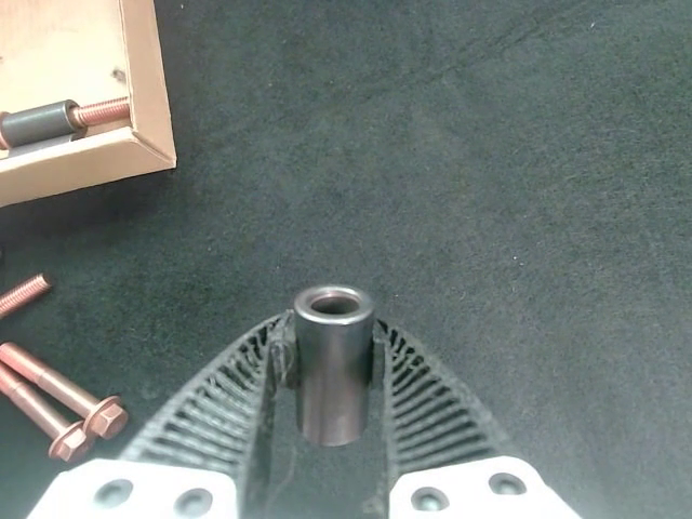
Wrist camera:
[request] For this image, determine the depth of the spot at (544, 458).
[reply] It's about 21.3 centimetres away.
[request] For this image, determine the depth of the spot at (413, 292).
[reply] It's about 23.3 centimetres away.
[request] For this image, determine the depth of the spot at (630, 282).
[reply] It's about 22.0 centimetres away.
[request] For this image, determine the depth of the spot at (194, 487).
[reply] It's about 7.3 centimetres away.
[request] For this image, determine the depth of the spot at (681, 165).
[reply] It's about 22.4 centimetres away.
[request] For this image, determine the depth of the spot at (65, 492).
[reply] It's about 7.2 centimetres away.
